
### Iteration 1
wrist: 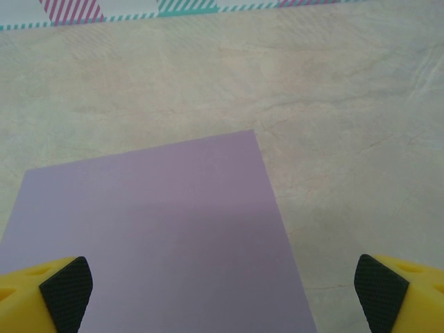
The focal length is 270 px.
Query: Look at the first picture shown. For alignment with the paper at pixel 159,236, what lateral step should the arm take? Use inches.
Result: 1.6 inches to the left.

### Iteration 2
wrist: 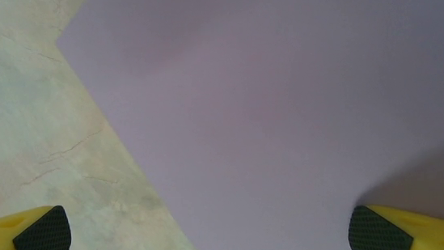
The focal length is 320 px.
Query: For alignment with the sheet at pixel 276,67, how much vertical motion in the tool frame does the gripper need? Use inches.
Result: 1.7 inches up.

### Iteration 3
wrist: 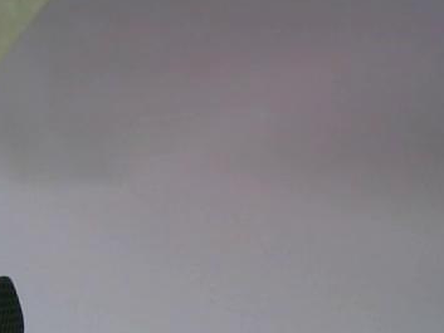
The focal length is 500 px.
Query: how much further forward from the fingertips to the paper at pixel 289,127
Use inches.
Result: About 0.3 inches.

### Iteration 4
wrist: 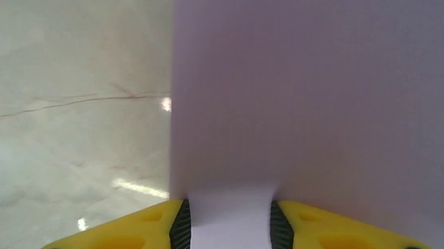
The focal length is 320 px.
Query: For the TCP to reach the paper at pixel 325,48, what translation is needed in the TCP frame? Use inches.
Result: 0.8 inches to the right, then 2.1 inches up, then 0.1 inches back.
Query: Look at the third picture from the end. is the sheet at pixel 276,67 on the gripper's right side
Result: Yes.
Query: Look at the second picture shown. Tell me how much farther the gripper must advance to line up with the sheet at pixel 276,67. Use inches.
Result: About 0.5 inches.
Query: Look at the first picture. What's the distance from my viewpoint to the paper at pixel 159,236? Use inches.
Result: About 7.2 inches.
